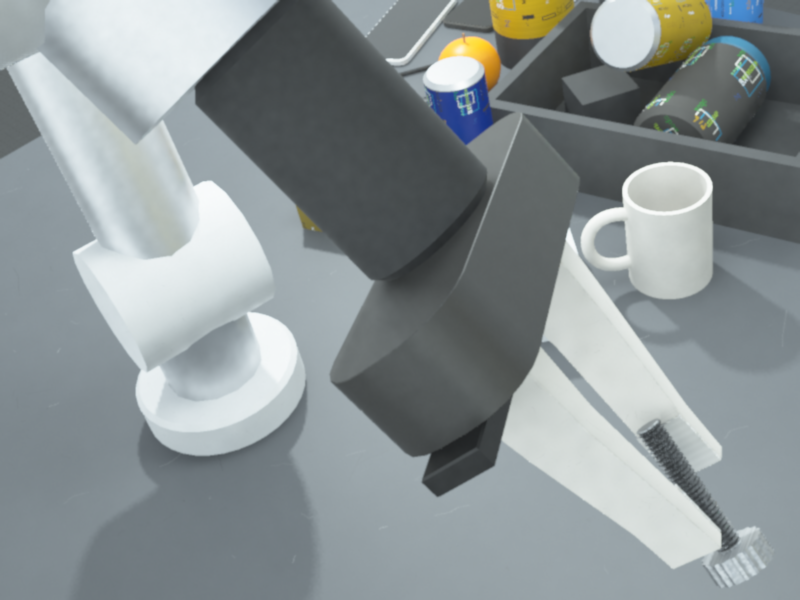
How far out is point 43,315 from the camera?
3.291 feet

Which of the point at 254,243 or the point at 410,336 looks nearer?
the point at 410,336

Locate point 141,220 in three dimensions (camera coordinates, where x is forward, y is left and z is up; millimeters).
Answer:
(725, 174, 53)

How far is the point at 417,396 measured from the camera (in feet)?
0.766

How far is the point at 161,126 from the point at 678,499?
53.3 cm

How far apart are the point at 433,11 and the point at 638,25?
416 mm

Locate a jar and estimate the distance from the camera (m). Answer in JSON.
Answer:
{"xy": [711, 92], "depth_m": 0.922}

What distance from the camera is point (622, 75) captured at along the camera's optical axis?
1007 mm

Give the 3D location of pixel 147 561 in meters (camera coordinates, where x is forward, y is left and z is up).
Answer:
(0.763, 0.178, -0.185)

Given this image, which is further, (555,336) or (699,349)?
(699,349)

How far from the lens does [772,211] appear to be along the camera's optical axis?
0.870 m

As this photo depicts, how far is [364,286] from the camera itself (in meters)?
0.943

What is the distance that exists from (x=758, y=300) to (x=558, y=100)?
0.343m

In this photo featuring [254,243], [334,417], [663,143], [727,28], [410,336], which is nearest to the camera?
[410,336]

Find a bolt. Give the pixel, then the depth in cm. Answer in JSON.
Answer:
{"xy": [736, 547], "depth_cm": 30.4}

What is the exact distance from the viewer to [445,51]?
1.113 meters

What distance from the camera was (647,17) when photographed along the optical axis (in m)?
0.915

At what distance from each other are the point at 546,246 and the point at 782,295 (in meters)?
0.622

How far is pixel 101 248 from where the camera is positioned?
748 millimetres
